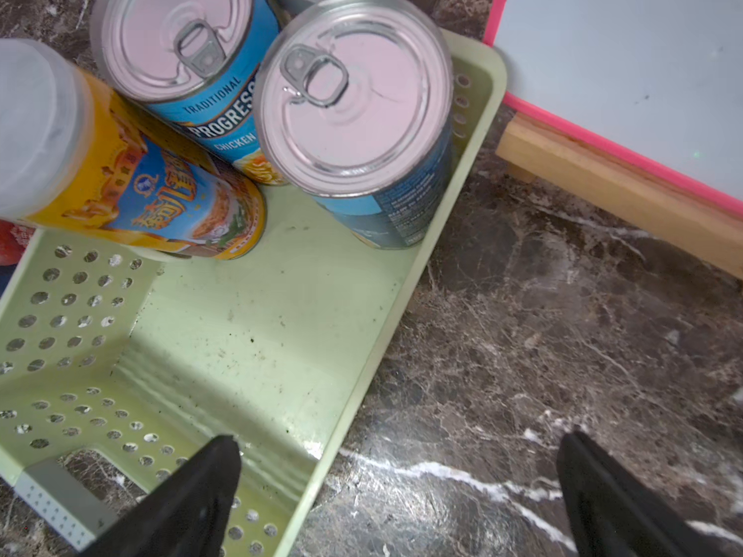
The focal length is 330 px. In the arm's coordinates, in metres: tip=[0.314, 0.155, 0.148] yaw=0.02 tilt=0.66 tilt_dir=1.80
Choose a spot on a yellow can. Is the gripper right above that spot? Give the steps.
Yellow can: at (128, 189)
Where the gripper would land: (427, 382)
Error right in the picture ≈ -0.127 m
Error up in the picture ≈ 0.090 m
Picture right, in the arm's axes = (cos(yaw), sin(yaw)) = (cos(0.02), sin(0.02)) = (1.000, 0.020)
Picture up, in the arm's axes = (-sin(yaw), cos(yaw)) = (-0.020, 1.000)
Move = error right * picture right + error up * picture up = -0.127 * (1.000, 0.020) + 0.090 * (-0.020, 1.000) = (-0.129, 0.087) m
Target = tip + move = (0.314, 0.155) + (-0.129, 0.087) = (0.185, 0.242) m
Length of the move = sqrt((-0.129)^2 + 0.087^2) = 0.156 m
Lined up (within 0.02 m)? 0.156 >= 0.02, so no
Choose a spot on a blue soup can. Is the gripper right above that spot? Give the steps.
Blue soup can: at (189, 71)
Where the gripper would land: (427, 382)
Error right in the picture ≈ -0.102 m
Error up in the picture ≈ 0.142 m
Picture right, in the arm's axes = (cos(yaw), sin(yaw)) = (cos(0.02), sin(0.02)) = (1.000, 0.020)
Picture up, in the arm's axes = (-sin(yaw), cos(yaw)) = (-0.020, 1.000)
Move = error right * picture right + error up * picture up = -0.102 * (1.000, 0.020) + 0.142 * (-0.020, 1.000) = (-0.105, 0.140) m
Target = tip + move = (0.314, 0.155) + (-0.105, 0.140) = (0.209, 0.295) m
Length of the move = sqrt((-0.105)^2 + 0.140^2) = 0.175 m
Lined up (within 0.02 m)? 0.175 >= 0.02, so no
